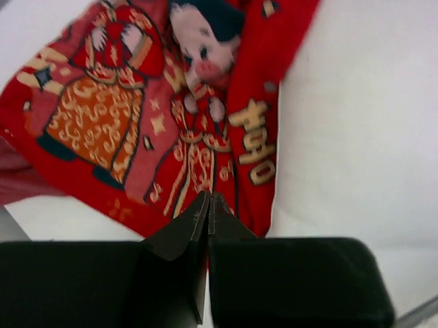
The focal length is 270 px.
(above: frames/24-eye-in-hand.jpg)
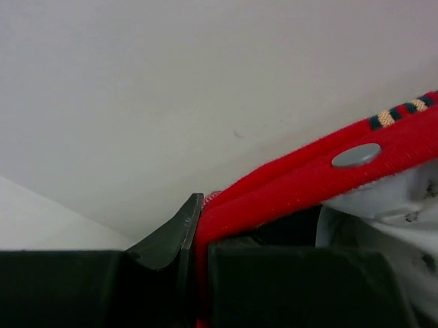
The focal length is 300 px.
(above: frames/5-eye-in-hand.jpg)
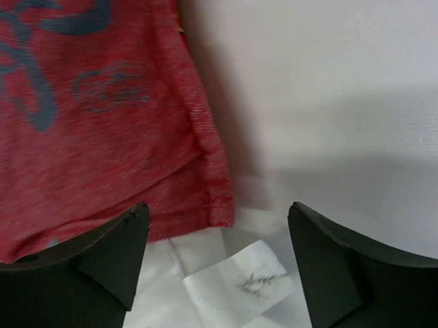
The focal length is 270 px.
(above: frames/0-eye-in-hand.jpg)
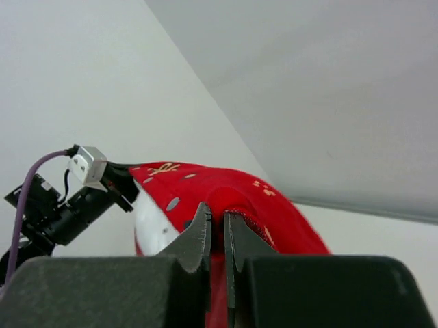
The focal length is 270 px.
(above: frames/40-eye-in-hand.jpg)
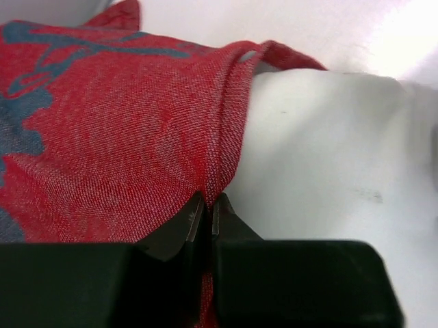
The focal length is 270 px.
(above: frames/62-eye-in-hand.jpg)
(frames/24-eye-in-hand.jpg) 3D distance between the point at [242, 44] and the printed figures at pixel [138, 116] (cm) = 14.7
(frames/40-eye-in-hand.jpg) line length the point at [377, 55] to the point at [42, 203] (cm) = 67.9
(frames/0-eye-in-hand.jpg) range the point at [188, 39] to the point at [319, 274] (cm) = 31.1
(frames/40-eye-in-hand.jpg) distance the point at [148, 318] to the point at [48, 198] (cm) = 46.7
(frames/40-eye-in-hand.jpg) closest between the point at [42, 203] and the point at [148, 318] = point at [148, 318]
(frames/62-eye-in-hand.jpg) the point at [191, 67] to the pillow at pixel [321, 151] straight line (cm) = 8.7
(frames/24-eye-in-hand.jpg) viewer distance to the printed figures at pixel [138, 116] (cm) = 32.1
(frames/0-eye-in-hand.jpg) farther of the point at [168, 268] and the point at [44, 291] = point at [168, 268]
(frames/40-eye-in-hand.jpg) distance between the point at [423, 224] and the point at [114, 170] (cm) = 78.8
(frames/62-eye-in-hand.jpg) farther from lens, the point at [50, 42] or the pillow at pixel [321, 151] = point at [50, 42]
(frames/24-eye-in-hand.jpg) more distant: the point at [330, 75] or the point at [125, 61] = point at [125, 61]
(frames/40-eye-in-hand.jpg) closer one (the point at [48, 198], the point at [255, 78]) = point at [48, 198]
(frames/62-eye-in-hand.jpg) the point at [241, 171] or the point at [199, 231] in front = point at [199, 231]
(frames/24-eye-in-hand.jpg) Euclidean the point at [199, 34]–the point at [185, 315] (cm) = 27.6
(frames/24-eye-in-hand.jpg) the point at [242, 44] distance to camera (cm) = 26.5
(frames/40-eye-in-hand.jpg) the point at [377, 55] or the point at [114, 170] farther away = point at [377, 55]
